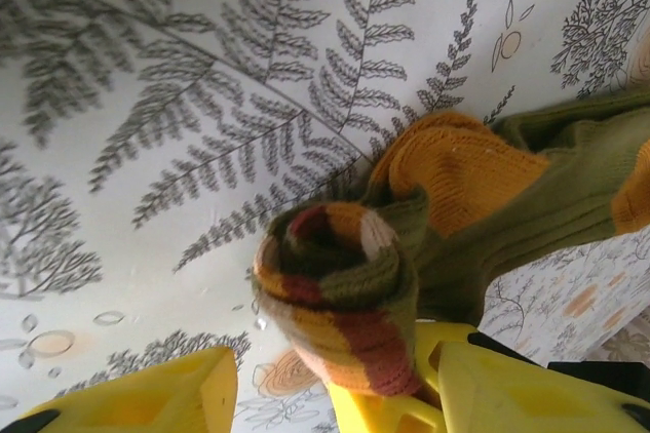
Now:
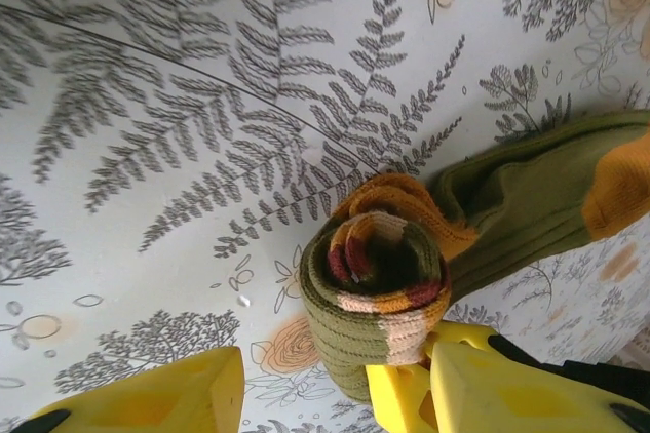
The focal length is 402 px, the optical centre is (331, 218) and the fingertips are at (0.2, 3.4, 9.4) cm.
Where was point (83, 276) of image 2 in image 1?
[111, 292]
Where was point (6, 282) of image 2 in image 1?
[29, 295]
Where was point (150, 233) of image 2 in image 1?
[189, 251]
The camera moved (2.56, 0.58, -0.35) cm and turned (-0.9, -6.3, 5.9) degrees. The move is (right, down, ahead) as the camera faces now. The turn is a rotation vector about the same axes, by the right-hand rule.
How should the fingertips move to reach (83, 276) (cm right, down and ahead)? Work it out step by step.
In image 1: (111, 292)
Lens distortion: small
Without the rotation = (111, 292) rotated by (0.9, 6.3, -5.9) degrees = (174, 301)
Parallax in x = 174 − 83 = 91 px
Pixels from centre = 174 − 331 = -157 px
Depth = (focal length × move right − pixels from centre × move ahead) ÷ parallax = (402 × 2.56 − (-157) × (-0.35)) ÷ 91 = (1029.12 − 54.95) ÷ 91 = 974.17 ÷ 91 = 10.7 cm
Right of the camera = (x − centre x) × depth ÷ focal length = (83 − 331) × 10.7 ÷ 402 = -6.6 cm
Down from the camera = (y − centre y) × depth ÷ focal length = (276 − 218) × 10.7 ÷ 402 = 1.5 cm
From the fingertips = (right, down, depth) − fingertips = (-6.6, 1.5, 10.7) − (0.2, 3.4, 9.4) = (-6.8, -1.9, 1.3) cm
If I closed now, would that point be between the fingertips? no
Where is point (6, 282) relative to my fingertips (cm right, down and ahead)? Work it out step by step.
In image 1: (29, 295)
Lens distortion: small
Without the rotation = (29, 295) rotated by (0.9, 6.3, -5.9) degrees = (102, 310)
Parallax in x = 102 − 6 = 96 px
Pixels from centre = 102 − 331 = -229 px
Depth = (focal length × move right − pixels from centre × move ahead) ÷ parallax = (402 × 2.56 − (-229) × (-0.35)) ÷ 96 = (1029.12 − 80.15) ÷ 96 = 948.97 ÷ 96 = 9.9 cm
Right of the camera = (x − centre x) × depth ÷ focal length = (6 − 331) × 9.9 ÷ 402 = -8.0 cm
Down from the camera = (y − centre y) × depth ÷ focal length = (282 − 218) × 9.9 ÷ 402 = 1.6 cm
From the fingertips = (right, down, depth) − fingertips = (-8.0, 1.6, 9.9) − (0.2, 3.4, 9.4) = (-8.2, -1.8, 0.5) cm
If I closed now, would that point be between the fingertips? no
